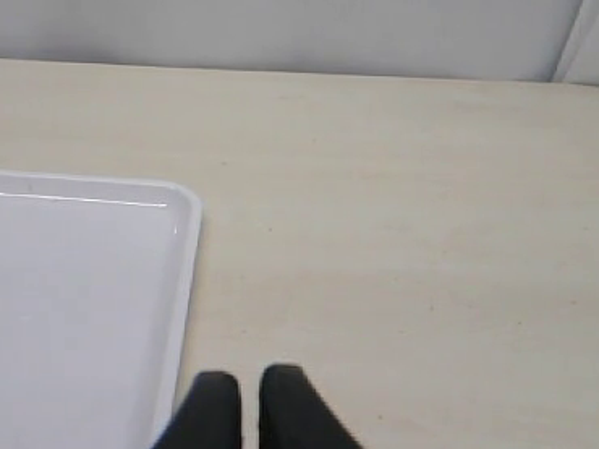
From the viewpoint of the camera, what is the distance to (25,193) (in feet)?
1.70

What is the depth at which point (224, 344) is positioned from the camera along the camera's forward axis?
420mm

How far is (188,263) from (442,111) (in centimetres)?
31.2

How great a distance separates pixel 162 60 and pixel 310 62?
0.13 m

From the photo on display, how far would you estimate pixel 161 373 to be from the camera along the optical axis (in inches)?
15.68

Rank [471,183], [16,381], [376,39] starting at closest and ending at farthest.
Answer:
[16,381] → [471,183] → [376,39]

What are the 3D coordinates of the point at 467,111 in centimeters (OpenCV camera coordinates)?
(13.9, -9.5, 69.0)

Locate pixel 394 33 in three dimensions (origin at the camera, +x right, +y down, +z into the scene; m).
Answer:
(0.079, -0.162, 0.697)

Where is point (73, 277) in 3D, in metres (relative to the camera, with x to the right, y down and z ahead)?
(-0.132, 0.031, 0.455)

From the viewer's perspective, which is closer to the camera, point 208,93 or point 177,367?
point 177,367

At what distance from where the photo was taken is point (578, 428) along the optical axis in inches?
16.01

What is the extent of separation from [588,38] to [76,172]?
434 mm

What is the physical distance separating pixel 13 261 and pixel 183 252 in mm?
101

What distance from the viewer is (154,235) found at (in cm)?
49.9

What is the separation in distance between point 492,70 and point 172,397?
1.523 feet

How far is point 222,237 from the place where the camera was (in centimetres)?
50.2

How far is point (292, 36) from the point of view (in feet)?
2.29

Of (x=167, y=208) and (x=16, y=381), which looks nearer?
(x=16, y=381)

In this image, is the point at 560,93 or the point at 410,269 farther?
the point at 560,93

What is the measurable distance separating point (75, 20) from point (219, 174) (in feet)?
0.75

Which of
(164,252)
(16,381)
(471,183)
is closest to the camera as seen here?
(16,381)

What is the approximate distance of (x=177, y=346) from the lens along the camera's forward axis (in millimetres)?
406

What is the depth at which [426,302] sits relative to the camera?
1.550 ft
